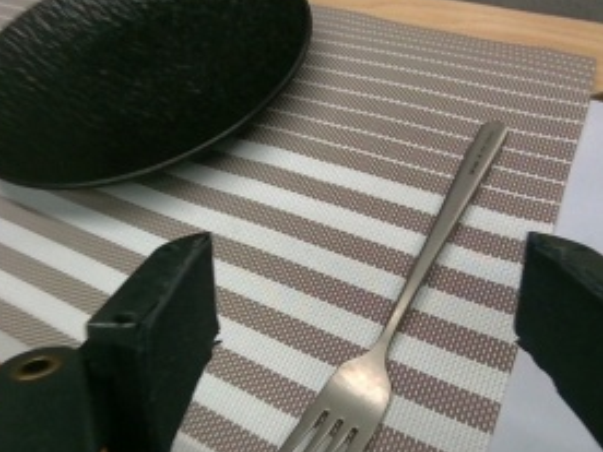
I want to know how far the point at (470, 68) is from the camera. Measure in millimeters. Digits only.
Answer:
258
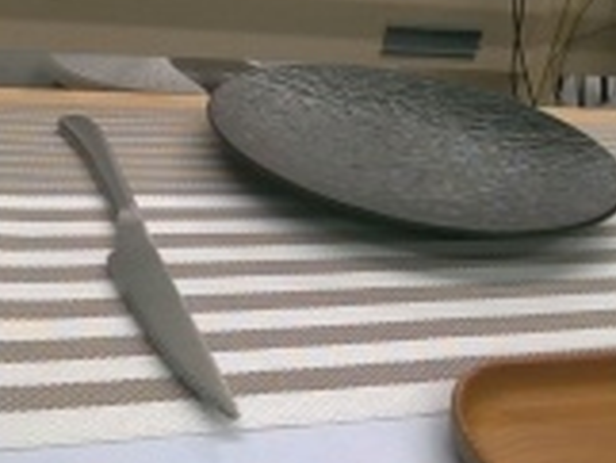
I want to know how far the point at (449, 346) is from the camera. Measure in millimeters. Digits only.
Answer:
305
